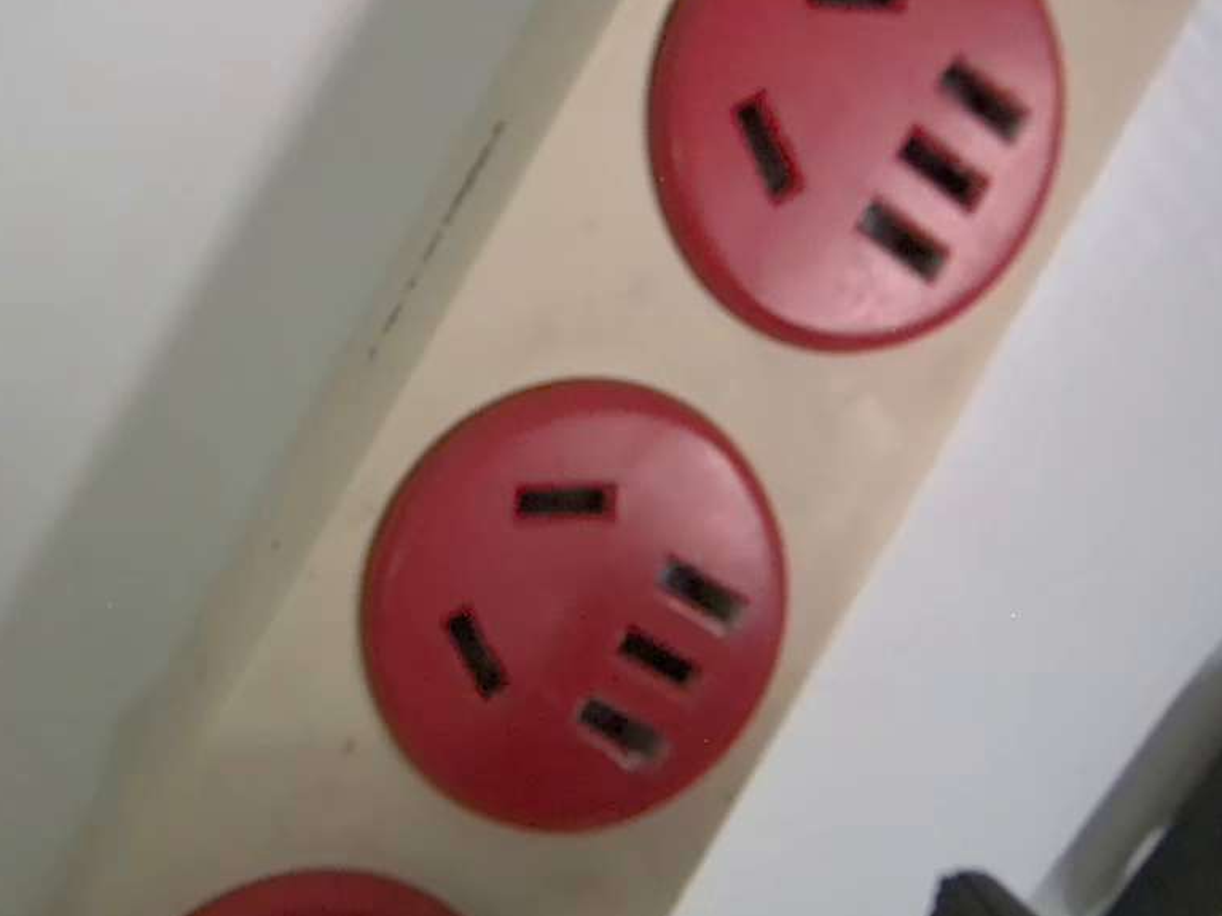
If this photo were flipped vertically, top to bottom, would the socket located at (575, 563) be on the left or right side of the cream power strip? right
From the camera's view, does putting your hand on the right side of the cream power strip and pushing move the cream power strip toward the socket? no
